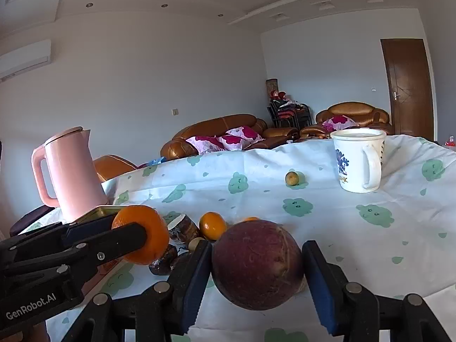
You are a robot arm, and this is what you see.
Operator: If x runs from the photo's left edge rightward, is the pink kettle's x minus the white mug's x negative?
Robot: Yes
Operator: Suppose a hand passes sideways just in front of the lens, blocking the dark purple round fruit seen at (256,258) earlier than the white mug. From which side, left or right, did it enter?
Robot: Left
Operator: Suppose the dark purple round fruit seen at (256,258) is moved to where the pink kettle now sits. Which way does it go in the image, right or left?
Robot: Left
